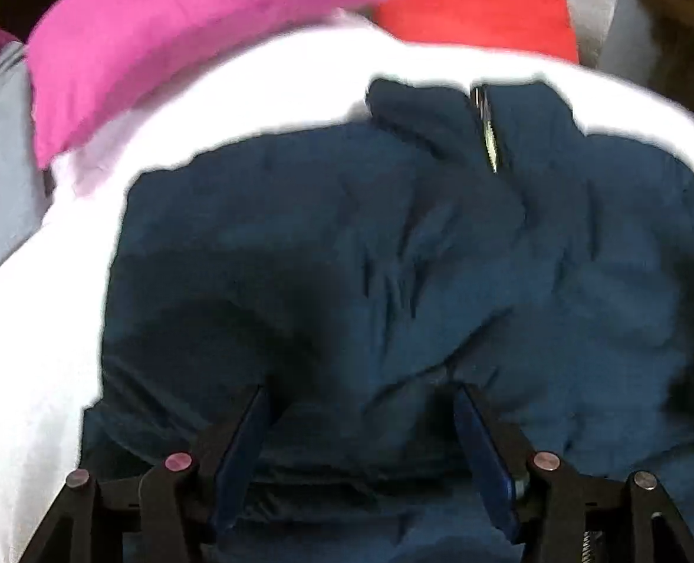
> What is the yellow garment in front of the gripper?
The garment there is dark navy blue, not yellow, and it looks like a jacket.
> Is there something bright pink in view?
Yes, there is a bright pink cushion-like item at the top left.
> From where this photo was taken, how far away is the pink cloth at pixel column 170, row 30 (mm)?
About 213 mm.
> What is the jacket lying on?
It is lying on a white, sheet-like surface.
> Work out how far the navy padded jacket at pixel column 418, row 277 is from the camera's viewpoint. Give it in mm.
About 138 mm.
